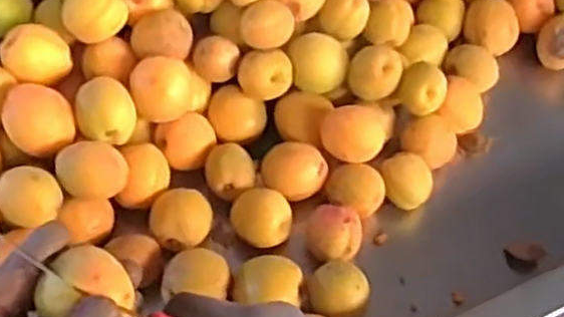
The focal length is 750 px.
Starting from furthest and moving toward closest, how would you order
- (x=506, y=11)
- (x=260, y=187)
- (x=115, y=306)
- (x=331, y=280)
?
(x=506, y=11) > (x=260, y=187) > (x=331, y=280) > (x=115, y=306)

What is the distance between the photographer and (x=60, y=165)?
49.0 centimetres

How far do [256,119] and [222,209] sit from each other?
7.3cm

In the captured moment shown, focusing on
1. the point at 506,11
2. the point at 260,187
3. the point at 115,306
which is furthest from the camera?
the point at 506,11

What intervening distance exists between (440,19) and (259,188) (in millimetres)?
220

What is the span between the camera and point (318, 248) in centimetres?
50.8

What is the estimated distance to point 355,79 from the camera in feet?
1.802

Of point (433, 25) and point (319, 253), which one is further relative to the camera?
point (433, 25)

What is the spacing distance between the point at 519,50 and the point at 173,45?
314 millimetres

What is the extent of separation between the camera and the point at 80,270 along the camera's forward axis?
32.4 centimetres

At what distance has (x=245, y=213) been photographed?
0.513m

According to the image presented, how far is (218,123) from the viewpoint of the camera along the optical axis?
1.836 feet

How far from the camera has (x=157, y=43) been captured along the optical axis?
53.1 centimetres

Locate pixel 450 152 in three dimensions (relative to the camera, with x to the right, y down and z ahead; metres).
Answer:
(0.127, -0.004, 0.563)

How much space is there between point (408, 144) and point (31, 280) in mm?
306

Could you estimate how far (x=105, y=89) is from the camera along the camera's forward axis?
51.0cm

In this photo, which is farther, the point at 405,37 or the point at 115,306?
the point at 405,37

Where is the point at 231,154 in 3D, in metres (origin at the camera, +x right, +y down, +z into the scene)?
(-0.036, -0.002, 0.533)

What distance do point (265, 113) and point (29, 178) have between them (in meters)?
0.176

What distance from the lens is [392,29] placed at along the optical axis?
1.901ft

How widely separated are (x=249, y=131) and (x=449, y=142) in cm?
15.1

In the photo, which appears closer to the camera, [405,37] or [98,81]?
[98,81]

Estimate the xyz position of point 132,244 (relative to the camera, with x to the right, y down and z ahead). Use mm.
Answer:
(-98, 56, 492)
